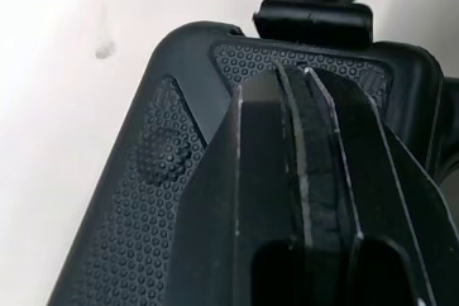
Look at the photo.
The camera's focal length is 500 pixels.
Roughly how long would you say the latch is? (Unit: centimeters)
2.7 cm
